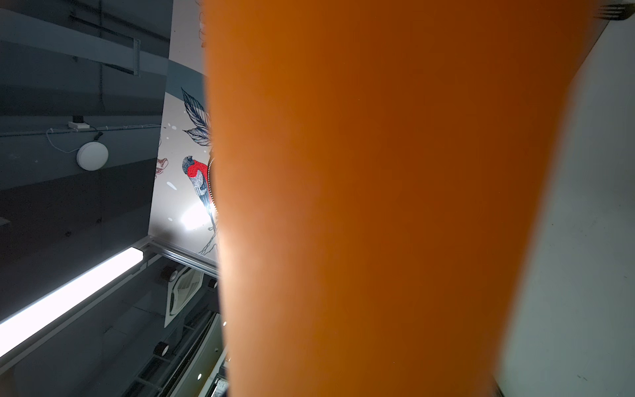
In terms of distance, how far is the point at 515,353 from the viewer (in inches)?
14.87

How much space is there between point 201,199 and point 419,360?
2.647 ft

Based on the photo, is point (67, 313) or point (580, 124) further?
point (67, 313)

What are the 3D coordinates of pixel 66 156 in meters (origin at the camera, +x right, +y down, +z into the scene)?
(-1.992, -0.291, 1.760)

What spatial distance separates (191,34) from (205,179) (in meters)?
0.381

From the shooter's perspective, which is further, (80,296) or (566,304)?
(80,296)

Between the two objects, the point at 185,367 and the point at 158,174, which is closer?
the point at 185,367

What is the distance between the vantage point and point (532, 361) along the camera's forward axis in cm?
35.0

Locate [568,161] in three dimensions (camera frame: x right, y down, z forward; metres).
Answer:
(0.453, -0.057, 0.403)

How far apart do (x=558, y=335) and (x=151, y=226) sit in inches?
42.49

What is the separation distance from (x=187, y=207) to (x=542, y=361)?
3.029ft

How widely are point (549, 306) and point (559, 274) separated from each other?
50 millimetres

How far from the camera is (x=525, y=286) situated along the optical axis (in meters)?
0.399

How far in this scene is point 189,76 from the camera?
25.27 inches

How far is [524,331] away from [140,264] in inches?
38.81

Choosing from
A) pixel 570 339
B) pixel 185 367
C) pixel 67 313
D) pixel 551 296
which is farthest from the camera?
pixel 67 313

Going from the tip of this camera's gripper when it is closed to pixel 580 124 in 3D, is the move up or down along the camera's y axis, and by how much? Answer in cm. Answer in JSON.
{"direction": "up", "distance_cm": 17.2}

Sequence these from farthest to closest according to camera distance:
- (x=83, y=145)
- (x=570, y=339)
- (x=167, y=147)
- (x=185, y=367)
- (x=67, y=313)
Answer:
1. (x=83, y=145)
2. (x=167, y=147)
3. (x=67, y=313)
4. (x=570, y=339)
5. (x=185, y=367)

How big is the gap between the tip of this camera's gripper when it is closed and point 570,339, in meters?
0.440

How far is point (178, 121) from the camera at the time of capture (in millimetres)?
684

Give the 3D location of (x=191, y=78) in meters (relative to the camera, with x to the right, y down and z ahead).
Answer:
(-0.368, -0.315, 0.643)

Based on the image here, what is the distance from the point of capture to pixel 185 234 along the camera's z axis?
800mm

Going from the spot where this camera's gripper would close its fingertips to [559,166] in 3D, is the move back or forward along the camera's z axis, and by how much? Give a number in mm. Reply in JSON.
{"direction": "forward", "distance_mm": 321}

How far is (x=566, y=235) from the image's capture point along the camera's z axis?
1.198 feet

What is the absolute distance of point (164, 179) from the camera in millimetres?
748

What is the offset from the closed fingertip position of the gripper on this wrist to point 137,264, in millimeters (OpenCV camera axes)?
(-564, 149, 597)

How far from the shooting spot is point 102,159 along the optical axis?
1.954 meters
